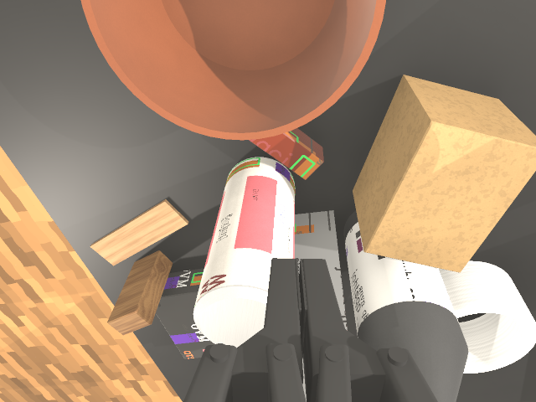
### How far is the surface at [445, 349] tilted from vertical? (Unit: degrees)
28

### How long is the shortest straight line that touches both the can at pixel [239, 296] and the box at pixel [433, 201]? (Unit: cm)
4

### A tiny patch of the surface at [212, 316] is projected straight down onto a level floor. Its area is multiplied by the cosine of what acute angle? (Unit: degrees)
0

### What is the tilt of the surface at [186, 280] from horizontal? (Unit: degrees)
90

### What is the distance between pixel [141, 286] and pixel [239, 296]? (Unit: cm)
17

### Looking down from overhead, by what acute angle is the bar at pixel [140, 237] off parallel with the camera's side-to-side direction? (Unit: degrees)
35

